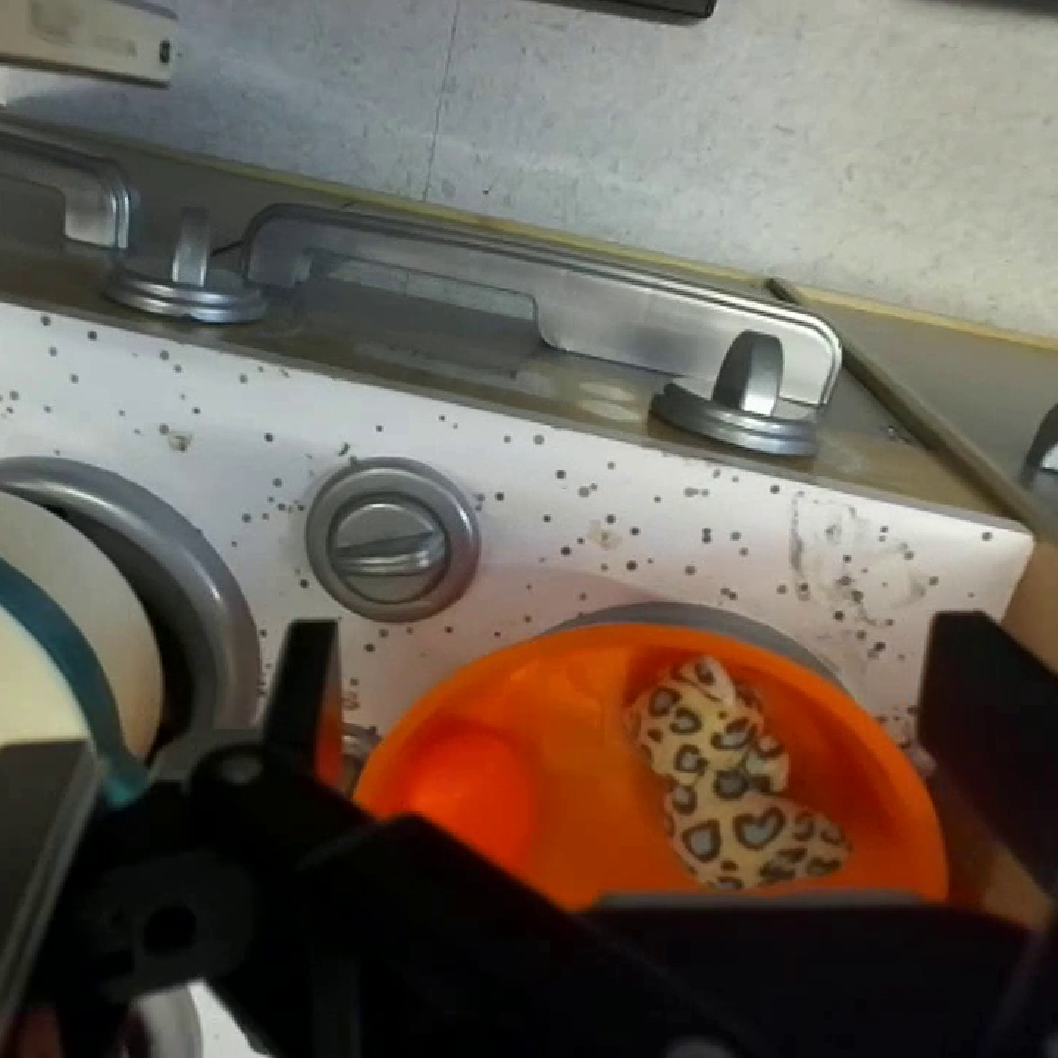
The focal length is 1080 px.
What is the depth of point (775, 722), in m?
0.289
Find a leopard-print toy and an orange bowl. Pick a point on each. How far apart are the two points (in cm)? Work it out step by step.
Leopard-print toy: pixel (741, 803), depth ~ 28.6 cm
Orange bowl: pixel (575, 839), depth ~ 34.3 cm
Offset across the image ~ 4.6 cm
Depth offset = 34.3 - 28.6 = 5.7 cm
Straight-line distance = sqrt(offset across the image**2 + depth offset**2) = sqrt(4.6**2 + 5.7**2) = 7.3 cm
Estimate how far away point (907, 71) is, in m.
0.782
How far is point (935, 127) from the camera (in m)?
0.792
